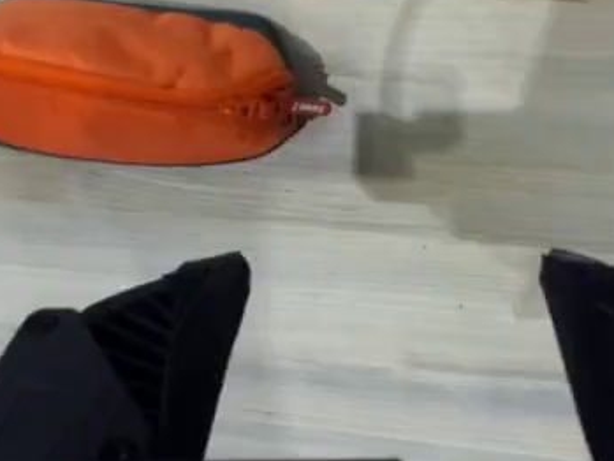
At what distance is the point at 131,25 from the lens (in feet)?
1.083

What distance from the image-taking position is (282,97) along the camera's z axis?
33.1 cm

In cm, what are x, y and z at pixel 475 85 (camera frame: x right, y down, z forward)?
(9.3, -8.0, 34.4)

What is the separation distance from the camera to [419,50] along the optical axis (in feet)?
1.135

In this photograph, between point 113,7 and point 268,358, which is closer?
point 113,7

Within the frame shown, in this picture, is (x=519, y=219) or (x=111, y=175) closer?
(x=519, y=219)

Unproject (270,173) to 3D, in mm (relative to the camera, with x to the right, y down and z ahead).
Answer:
(-21, -34, 391)

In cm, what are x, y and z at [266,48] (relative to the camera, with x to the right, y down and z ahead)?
(-2.0, -9.2, 33.0)

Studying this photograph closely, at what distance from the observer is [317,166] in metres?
0.382

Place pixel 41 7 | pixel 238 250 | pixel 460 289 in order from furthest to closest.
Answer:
pixel 238 250, pixel 460 289, pixel 41 7

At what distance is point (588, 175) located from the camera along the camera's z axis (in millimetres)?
343

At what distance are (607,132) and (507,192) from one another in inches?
2.49

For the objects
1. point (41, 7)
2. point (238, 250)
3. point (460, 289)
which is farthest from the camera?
point (238, 250)

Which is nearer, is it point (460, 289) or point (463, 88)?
point (463, 88)

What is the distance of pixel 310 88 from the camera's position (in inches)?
14.51

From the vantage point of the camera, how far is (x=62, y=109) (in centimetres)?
32.8

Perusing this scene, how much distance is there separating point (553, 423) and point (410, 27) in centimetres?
26.1

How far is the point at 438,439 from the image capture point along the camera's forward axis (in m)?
0.422

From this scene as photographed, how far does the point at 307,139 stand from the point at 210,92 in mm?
83

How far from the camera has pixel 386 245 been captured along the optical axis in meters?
0.387

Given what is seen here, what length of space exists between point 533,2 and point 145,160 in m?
0.218

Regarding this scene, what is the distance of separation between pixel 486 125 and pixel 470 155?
1.9 centimetres

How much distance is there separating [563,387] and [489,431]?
0.057m
